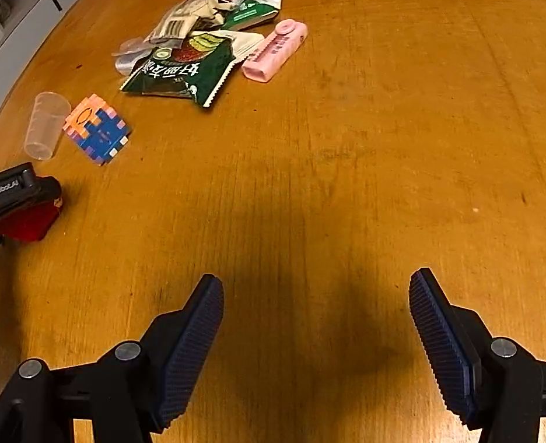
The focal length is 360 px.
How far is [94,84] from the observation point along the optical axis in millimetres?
339

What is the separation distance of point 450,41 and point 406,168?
13.8cm

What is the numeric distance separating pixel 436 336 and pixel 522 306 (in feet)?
0.357

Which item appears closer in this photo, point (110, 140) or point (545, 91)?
point (545, 91)

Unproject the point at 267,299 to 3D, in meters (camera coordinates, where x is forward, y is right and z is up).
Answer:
(0.191, -0.003, -0.042)

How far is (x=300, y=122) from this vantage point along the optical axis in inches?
9.43

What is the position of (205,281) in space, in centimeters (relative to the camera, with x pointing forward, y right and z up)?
(11.1, -2.1, -1.9)

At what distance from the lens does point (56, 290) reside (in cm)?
23.1

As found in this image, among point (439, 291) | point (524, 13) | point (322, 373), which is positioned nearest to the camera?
point (439, 291)

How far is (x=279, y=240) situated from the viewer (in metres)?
0.205

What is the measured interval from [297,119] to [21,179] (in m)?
0.206

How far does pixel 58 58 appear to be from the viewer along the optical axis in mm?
411

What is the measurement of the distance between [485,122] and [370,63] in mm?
100

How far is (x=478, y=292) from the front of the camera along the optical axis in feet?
0.532

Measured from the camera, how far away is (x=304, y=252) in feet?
0.649

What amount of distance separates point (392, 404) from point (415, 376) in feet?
0.058

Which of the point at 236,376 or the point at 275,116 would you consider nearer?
the point at 236,376

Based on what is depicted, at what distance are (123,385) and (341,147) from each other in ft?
0.624

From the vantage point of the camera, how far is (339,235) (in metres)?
0.197

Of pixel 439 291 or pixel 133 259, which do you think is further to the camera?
pixel 133 259

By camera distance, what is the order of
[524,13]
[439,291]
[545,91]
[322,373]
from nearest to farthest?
[439,291] < [322,373] < [545,91] < [524,13]

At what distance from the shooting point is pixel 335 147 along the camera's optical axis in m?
0.223

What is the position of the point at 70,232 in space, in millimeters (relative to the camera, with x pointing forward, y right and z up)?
(251, -160, -12)
